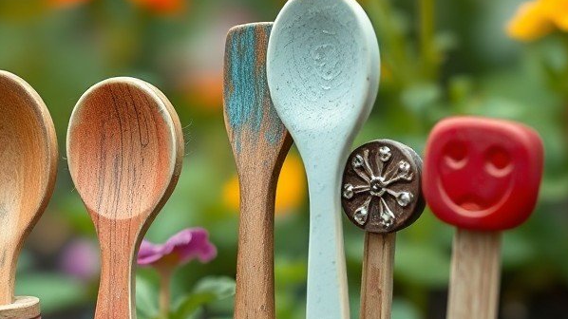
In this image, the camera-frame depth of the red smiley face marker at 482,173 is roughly 447 millimeters.
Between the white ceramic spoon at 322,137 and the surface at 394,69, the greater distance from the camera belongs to the surface at 394,69.
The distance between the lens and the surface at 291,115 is 488 millimeters.
